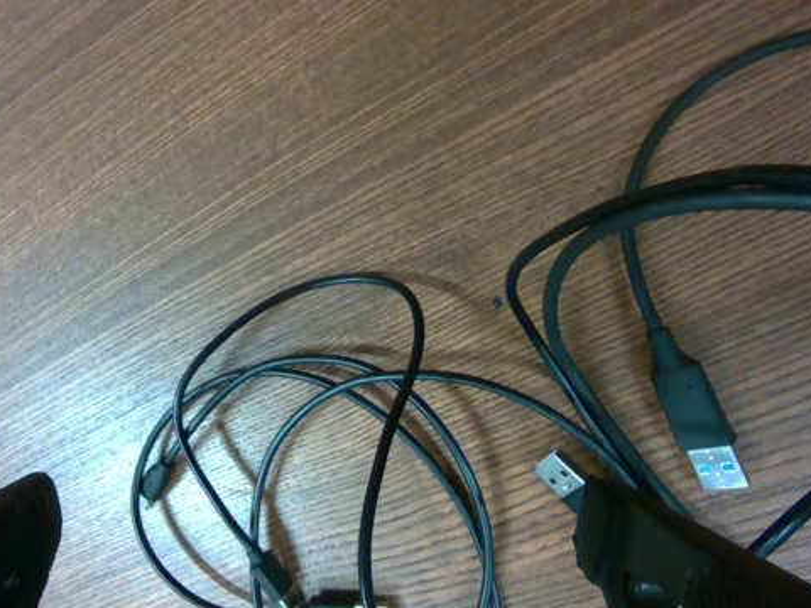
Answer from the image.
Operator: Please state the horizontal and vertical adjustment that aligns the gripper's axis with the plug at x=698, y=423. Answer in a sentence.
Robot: To line the gripper up with the plug at x=698, y=423 in its own frame, it should move 10.9 cm to the right and 2.8 cm down.
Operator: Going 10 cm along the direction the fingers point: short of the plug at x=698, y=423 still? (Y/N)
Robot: N
